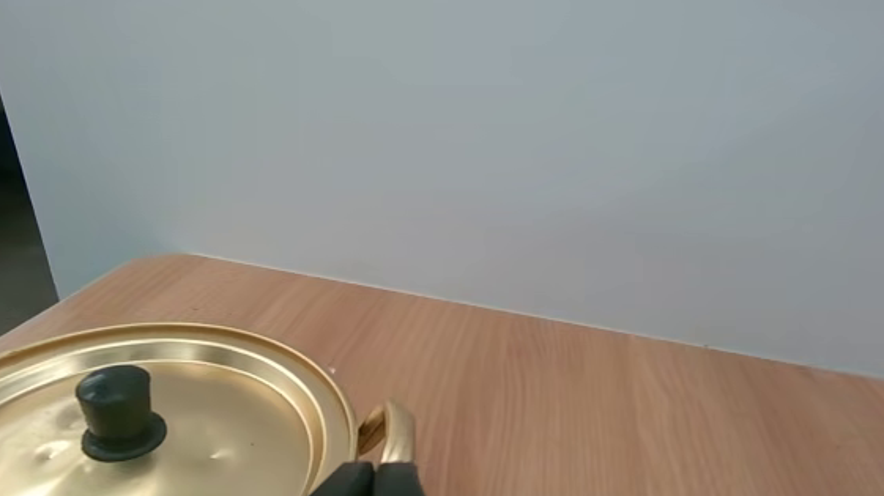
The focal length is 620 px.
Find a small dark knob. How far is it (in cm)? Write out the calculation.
Position in the image: (120, 413)
Opposite edges: (113, 366), (126, 458)
Apparent size = sqrt((126 - 113)^2 + (458 - 366)^2) = 93 px
Real size ≈ 3.4 cm
Distance = focal length * real size / apparent size = 620 * 3.4 / 93 = 22.7 cm
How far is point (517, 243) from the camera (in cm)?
47.4
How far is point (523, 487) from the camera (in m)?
0.325
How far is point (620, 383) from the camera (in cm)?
42.4
